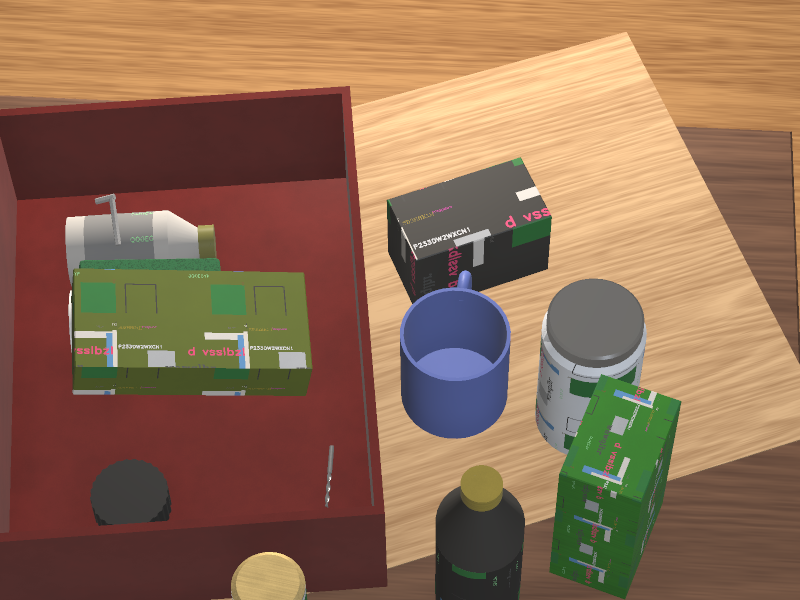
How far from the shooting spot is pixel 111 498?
171.8 cm

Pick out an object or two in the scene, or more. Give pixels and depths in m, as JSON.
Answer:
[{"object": "bottle", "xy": [479, 540], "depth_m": 1.567}]

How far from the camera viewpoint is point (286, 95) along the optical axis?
1821mm

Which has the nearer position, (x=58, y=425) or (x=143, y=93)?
(x=58, y=425)

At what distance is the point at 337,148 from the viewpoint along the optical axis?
6.178 ft

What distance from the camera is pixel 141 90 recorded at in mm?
2869

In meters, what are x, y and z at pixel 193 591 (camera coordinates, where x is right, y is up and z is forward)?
(-0.158, -0.223, 1.687)

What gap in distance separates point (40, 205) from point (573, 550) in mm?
572

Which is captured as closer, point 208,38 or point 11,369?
point 11,369

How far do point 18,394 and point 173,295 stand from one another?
0.625ft

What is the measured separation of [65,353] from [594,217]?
464 millimetres

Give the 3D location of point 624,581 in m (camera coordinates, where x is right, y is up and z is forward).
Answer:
(0.170, -0.213, 1.673)

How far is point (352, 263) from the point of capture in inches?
73.60

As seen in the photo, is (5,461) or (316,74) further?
(316,74)

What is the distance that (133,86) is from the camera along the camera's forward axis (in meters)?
2.87

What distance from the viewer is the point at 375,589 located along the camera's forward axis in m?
1.71

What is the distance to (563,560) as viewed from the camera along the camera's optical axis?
1.69m

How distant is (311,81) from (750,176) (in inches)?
41.62
